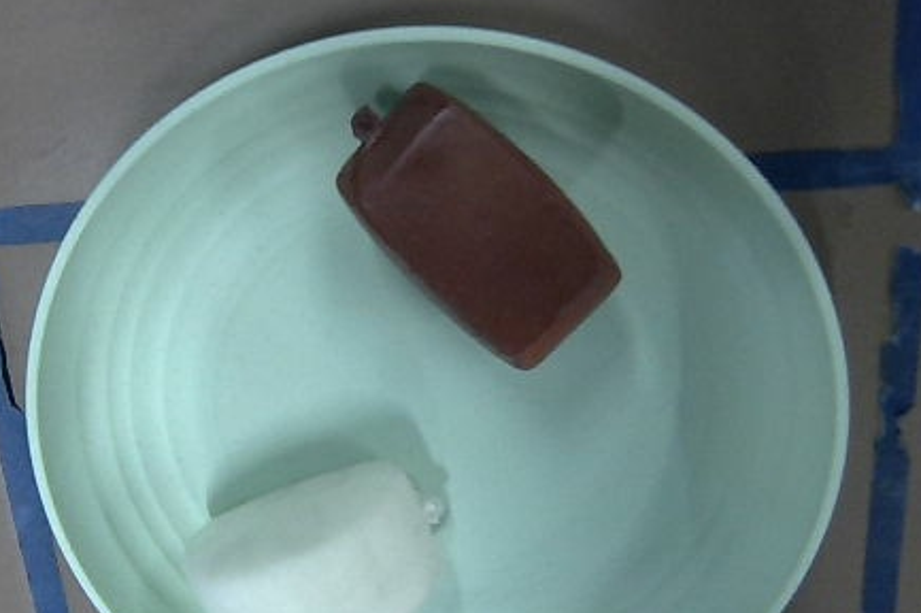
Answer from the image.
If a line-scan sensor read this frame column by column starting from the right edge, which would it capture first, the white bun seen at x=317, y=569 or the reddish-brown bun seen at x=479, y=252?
the reddish-brown bun
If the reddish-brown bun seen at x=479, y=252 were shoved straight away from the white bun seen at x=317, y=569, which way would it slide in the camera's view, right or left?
right
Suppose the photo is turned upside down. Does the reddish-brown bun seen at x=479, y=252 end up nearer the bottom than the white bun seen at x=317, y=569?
yes
